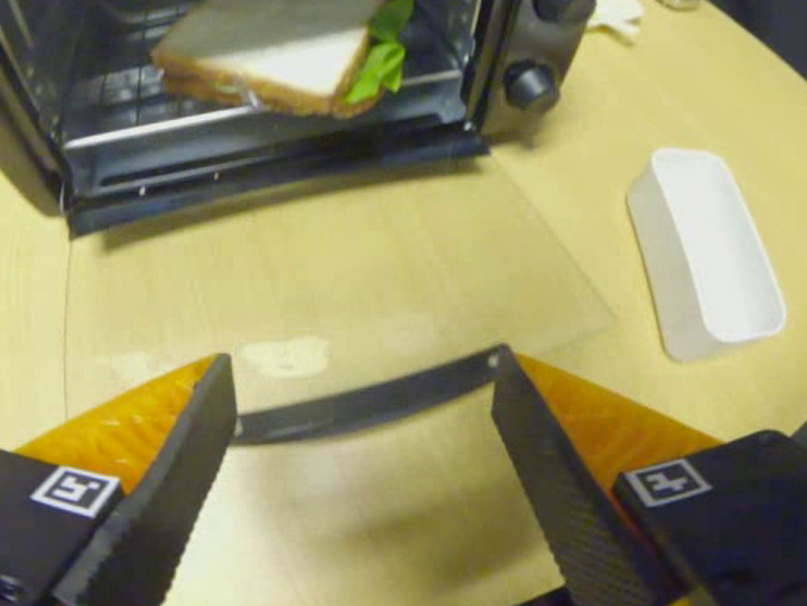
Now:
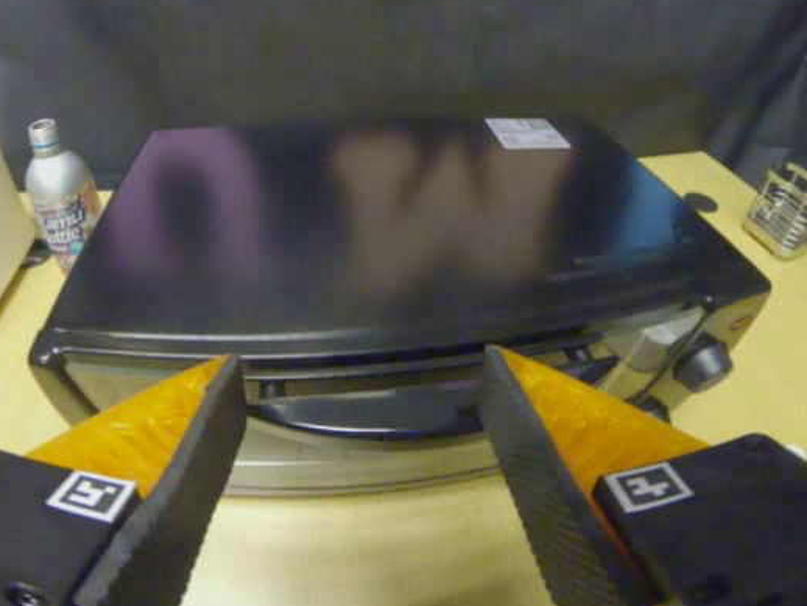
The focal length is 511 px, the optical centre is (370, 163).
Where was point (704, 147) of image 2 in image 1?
out of view
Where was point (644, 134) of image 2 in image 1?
out of view
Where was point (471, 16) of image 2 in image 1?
out of view
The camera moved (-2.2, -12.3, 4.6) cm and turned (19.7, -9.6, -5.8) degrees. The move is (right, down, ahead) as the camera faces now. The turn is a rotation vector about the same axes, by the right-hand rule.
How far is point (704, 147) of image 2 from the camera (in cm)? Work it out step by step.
Match in image 1: out of view, so can't triangulate
Depth by eye ≈ 74.1 cm
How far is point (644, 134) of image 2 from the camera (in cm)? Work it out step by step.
Match in image 1: out of view, so can't triangulate
Depth by eye ≈ 70.4 cm
